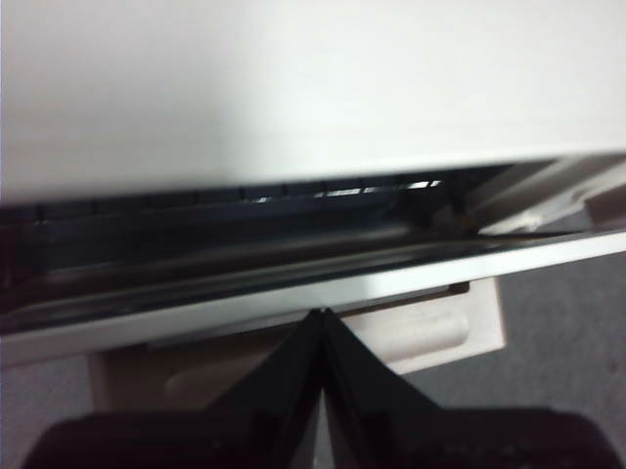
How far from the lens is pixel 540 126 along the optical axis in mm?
152

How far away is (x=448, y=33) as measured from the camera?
15.4cm

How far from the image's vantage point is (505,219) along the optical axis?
24.2 cm

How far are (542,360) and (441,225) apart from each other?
0.17 metres

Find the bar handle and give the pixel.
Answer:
(411, 337)

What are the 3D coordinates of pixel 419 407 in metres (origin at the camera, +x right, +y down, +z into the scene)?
(0.017, 0.030, 0.077)

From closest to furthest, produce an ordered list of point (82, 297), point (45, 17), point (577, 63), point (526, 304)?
1. point (45, 17)
2. point (577, 63)
3. point (82, 297)
4. point (526, 304)

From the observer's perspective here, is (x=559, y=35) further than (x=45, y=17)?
Yes

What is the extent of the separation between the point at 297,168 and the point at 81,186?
0.06 metres

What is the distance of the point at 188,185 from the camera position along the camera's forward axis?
0.12 m

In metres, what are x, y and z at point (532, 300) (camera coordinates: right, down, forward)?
(0.178, 0.055, 0.375)

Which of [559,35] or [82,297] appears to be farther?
[82,297]

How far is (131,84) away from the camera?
118 millimetres

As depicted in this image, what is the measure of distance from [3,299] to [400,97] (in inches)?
7.86

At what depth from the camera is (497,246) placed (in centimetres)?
15.6

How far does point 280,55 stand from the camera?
133 mm

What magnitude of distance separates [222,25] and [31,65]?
5.1cm

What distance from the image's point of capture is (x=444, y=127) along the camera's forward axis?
0.14 meters
